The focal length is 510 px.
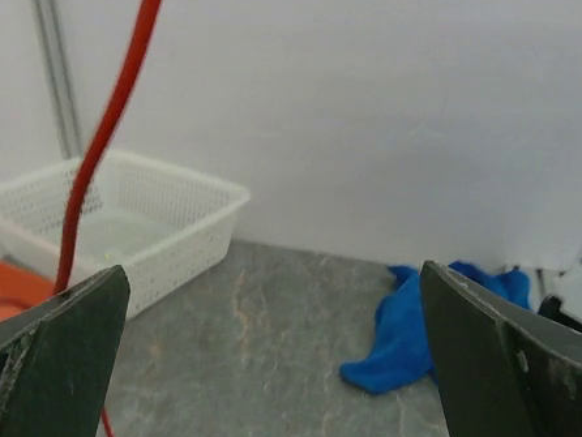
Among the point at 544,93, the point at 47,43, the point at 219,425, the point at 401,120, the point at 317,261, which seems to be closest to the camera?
the point at 219,425

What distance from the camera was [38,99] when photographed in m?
0.814

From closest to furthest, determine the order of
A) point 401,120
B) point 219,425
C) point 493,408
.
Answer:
point 493,408 → point 219,425 → point 401,120

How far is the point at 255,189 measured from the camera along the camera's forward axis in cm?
81.6

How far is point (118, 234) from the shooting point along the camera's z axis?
0.819 metres

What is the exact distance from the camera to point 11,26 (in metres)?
0.744

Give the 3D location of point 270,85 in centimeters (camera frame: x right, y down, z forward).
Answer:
(-3.0, -19.2, 73.5)

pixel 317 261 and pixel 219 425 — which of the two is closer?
pixel 219 425

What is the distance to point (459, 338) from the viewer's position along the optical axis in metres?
0.119

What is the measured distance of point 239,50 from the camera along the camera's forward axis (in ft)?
2.389

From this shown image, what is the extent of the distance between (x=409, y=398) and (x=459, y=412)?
428 mm

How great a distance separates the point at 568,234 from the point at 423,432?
0.372m

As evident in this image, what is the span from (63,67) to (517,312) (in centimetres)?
87.6

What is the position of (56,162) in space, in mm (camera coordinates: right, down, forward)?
(-406, -97, 871)

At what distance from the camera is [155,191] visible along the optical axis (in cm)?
82.8

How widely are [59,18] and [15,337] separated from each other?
85.0 centimetres

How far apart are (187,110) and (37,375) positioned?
0.740 metres

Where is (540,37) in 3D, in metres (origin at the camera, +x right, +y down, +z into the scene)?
(0.295, -0.214, 0.604)

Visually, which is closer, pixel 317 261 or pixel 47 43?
pixel 317 261

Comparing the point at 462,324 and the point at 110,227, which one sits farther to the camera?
the point at 110,227

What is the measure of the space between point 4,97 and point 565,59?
0.769 metres

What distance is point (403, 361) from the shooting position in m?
0.533

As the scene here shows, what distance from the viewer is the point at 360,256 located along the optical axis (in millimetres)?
802
